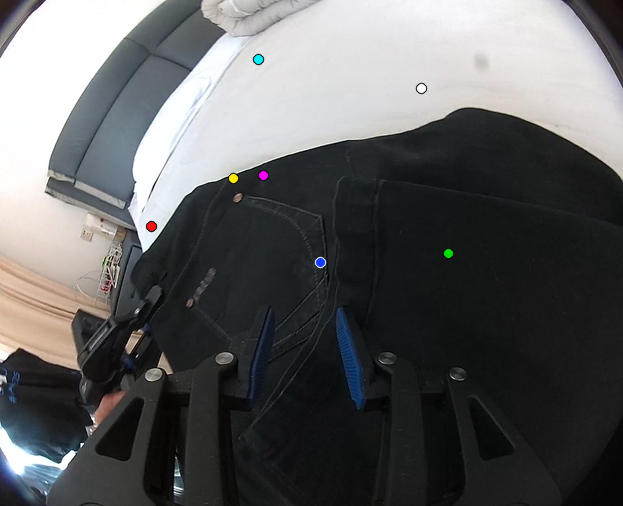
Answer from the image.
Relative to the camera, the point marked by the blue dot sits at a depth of 0.16 metres.
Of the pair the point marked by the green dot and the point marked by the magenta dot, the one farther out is the point marked by the magenta dot.
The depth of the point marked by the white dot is 0.18 metres.
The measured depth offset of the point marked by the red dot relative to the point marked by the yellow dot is 0.36 metres.
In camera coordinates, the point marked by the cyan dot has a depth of 0.53 metres.
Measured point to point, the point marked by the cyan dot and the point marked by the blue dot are 0.69 metres apart.
